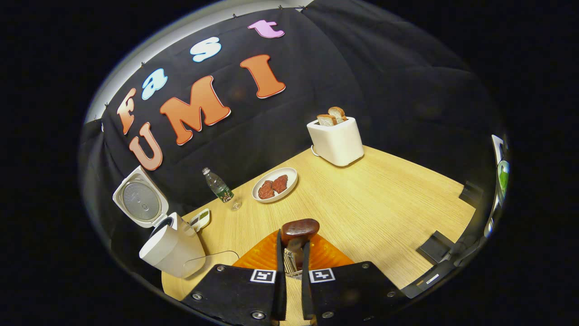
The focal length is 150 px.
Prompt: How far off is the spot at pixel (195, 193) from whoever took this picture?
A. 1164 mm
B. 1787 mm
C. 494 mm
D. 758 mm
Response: D.

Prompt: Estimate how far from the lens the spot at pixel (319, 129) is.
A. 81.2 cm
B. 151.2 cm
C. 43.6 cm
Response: C.

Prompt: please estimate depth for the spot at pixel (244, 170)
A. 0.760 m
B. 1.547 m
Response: A.

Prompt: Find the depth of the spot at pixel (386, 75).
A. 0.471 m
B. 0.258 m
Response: A.

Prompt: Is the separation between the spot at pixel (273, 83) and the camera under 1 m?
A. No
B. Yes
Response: B.

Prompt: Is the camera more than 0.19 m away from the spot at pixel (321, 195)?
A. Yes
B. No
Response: A.

